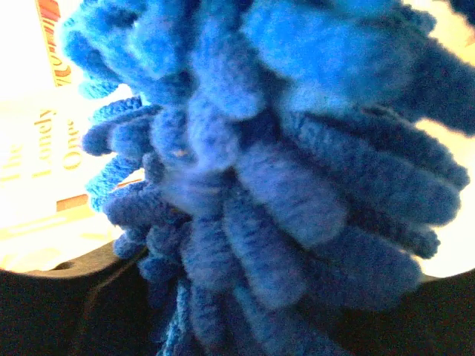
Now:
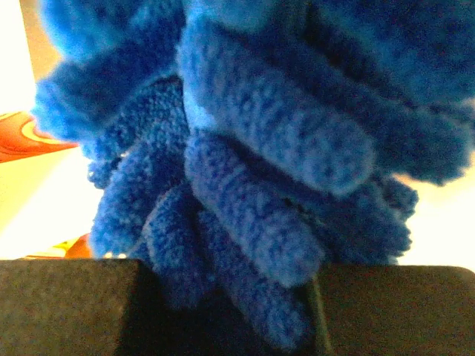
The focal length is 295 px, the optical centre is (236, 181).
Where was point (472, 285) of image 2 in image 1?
on the gripper
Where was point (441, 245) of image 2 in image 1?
out of view
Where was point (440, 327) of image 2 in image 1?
on the gripper
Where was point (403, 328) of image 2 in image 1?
on the gripper
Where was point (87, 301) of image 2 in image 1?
on the gripper
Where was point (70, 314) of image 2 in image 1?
on the gripper
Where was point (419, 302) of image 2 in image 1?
on the gripper
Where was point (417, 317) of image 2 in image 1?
on the gripper
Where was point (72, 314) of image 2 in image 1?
on the gripper
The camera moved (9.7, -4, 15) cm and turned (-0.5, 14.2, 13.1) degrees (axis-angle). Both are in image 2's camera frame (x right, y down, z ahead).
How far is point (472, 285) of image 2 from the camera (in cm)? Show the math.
Same point in image 1: it moves with the camera, so can't triangulate
Depth: about 3.3 cm
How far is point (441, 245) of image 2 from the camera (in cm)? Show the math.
Same point in image 1: out of view, so can't triangulate
Depth: about 13.6 cm
